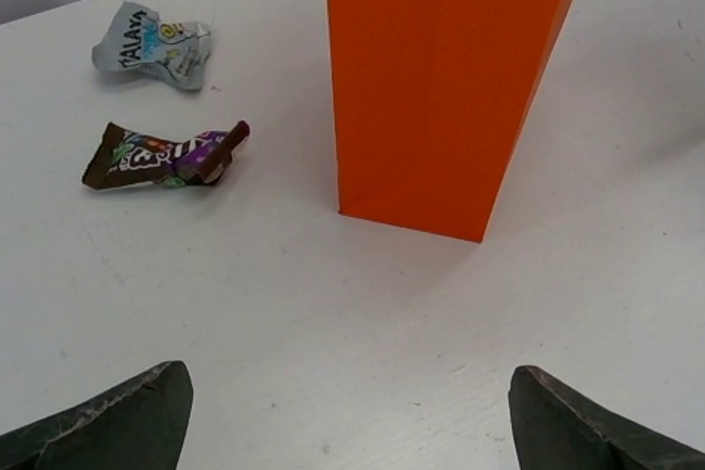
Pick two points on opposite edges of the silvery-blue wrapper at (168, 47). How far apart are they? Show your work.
True size ≈ 8.9 cm
Endpoints: (105, 33), (207, 57)
Apparent size = √((207 − 105)² + (57 − 33)²) = 105 px
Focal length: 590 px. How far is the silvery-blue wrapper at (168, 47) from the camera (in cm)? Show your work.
Distance from the camera = focal length × true size ÷ apparent size = 590 × 8.9 ÷ 105 = 50.0 cm
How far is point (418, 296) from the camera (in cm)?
42.0
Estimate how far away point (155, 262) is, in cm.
43.0
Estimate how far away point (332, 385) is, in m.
0.391
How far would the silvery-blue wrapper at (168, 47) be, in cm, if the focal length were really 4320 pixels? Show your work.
Distance from the camera = focal length × true size ÷ apparent size = 4320 × 8.9 ÷ 105 = 366.2 cm
